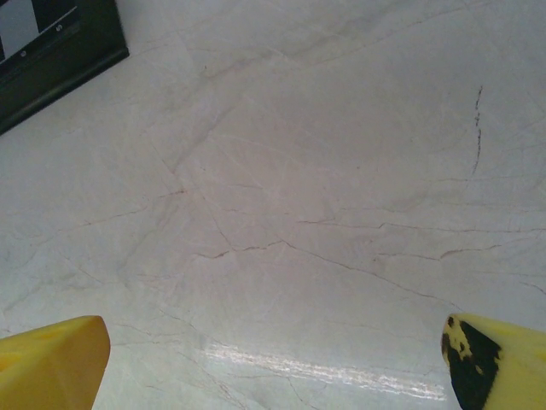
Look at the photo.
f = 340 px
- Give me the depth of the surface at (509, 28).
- 167 millimetres
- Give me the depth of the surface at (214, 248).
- 231 millimetres
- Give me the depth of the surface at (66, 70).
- 262 millimetres
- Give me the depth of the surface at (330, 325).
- 201 millimetres
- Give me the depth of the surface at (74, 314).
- 282 millimetres
